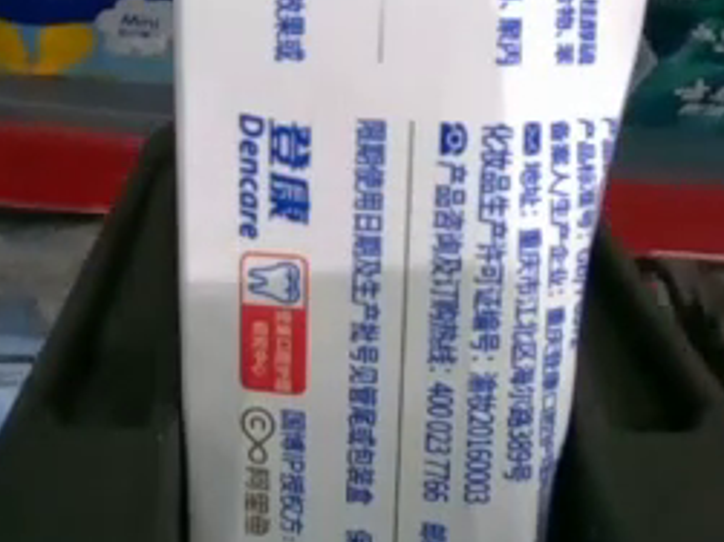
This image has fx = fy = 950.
Prompt: Can you tell if the spot at (128,64) is closer to the camera than the spot at (713,67)? Answer yes or no.
Response: yes

Prompt: Let me know the depth of the spot at (676,44). (in millimetres)
Response: Around 494 mm.

Prompt: How far from the camera would you say the spot at (708,61) is? (in millimetres)
Response: Depth: 495 mm.

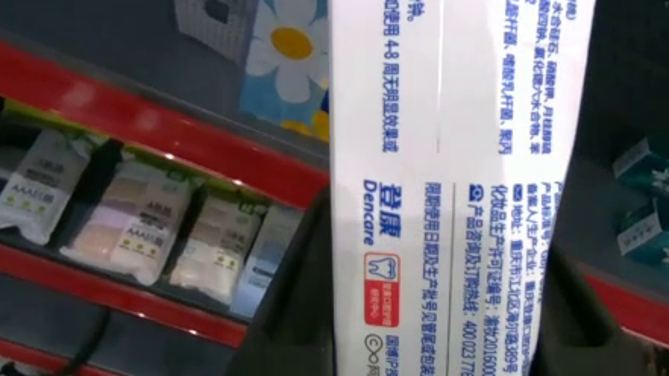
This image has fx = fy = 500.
Prompt: Can you tell if the spot at (231,3) is closer to the camera than the spot at (276,15)? Answer yes or no.
Response: no

Prompt: Let me know the depth of the spot at (252,161). (in millimetres)
Response: Around 407 mm.

Prompt: How far from the camera would you say the spot at (20,23) is? (in millimetres)
Response: Depth: 406 mm.

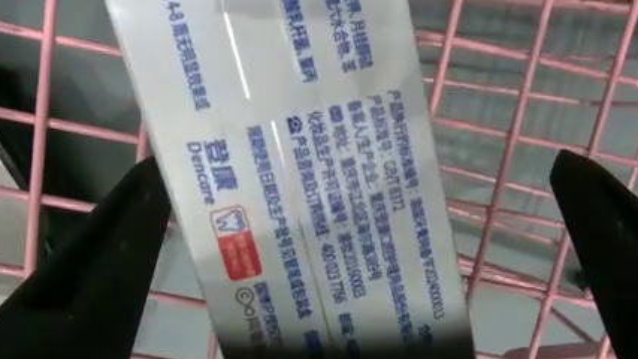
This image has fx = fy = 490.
Prompt: Can you tell if the spot at (93,100) is closer to the camera than the spot at (2,213)? Answer yes or no.
Response: no

Prompt: Let me know the depth of the spot at (91,118). (in millimetres)
Response: Around 763 mm.

Prompt: How far from the camera would you say the spot at (26,14) is? (in millimetres)
Response: Depth: 726 mm.

